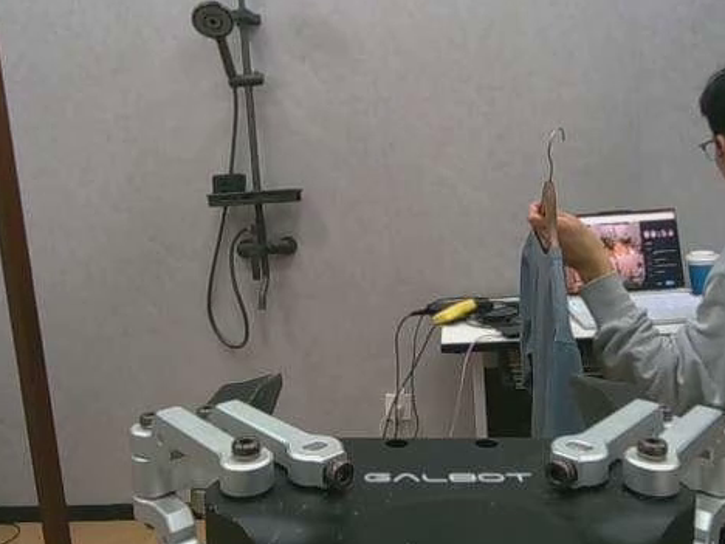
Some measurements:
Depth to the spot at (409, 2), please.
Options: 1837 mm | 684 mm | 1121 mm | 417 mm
1837 mm

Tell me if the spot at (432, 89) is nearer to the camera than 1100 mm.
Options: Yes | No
No

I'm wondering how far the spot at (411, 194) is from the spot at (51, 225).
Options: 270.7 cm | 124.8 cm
124.8 cm

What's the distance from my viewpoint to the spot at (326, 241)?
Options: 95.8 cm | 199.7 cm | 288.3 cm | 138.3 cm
199.7 cm

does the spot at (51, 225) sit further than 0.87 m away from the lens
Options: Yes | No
Yes

